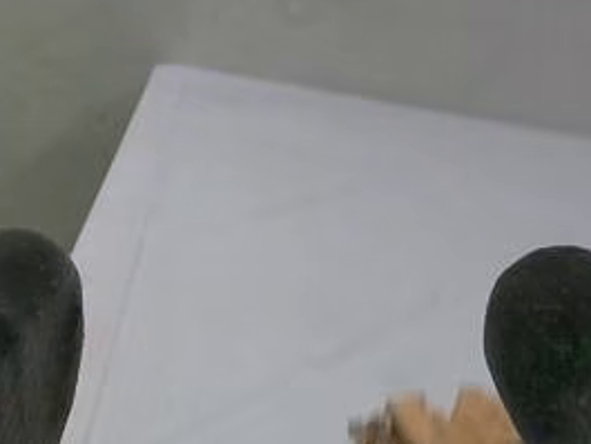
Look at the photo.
The actual distance between the spot at pixel x=157, y=199 and the spot at pixel x=299, y=224 is close to 0.074 meters.
Looking through the camera, the spot at pixel x=456, y=27 is about 0.837 meters away.
Seen from the camera, of the spot at pixel x=177, y=384 and the spot at pixel x=389, y=246 the further one is the spot at pixel x=389, y=246.
The spot at pixel x=502, y=293 has a depth from the camera of 0.105 meters.
